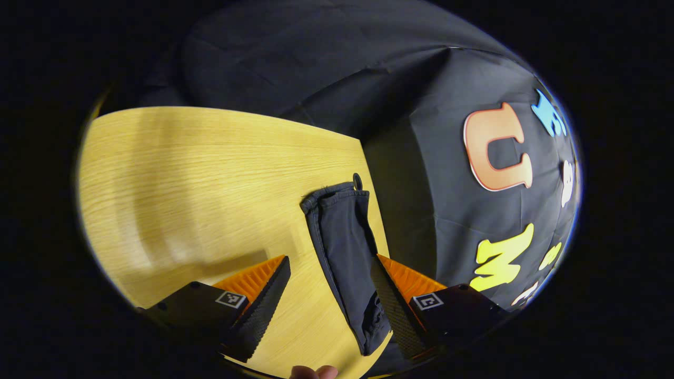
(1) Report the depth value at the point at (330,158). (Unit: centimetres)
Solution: approximately 34.3 cm
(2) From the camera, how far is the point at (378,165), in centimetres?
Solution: approximately 53.7 cm
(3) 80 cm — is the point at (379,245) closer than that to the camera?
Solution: yes
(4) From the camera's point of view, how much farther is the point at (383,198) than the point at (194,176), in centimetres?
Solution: approximately 44.4 cm
